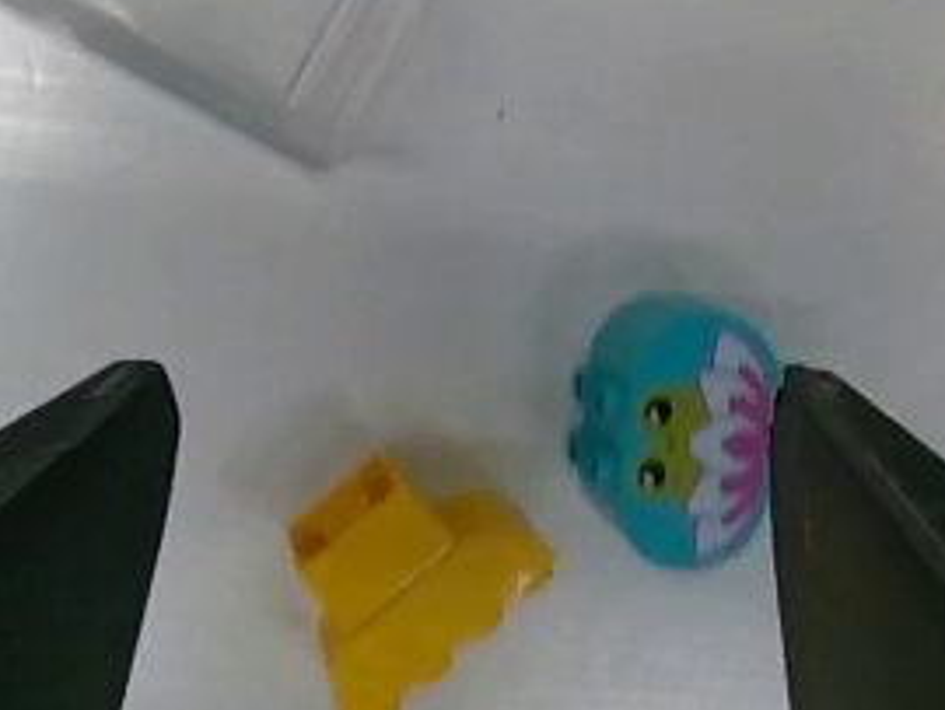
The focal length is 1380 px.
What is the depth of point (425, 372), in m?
0.339
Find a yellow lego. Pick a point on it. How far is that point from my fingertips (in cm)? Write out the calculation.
Where the fingertips would meet: pixel (441, 400), depth ~ 14.9 cm
Yellow lego: pixel (414, 582), depth ~ 31.2 cm
Ahead = object depth - fingertip depth = 31.2 - 14.9 = 16.3 cm
Right of the fingertips ~ -1.3 cm
Down from the fingertips ~ 5.9 cm
Distance = sqrt(ahead**2 + right**2 + down**2) = sqrt(16.3**2 + (-1.3)**2 + 5.9**2) = 17.4 cm
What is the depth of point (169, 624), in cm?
33.0
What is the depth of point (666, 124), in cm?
34.8
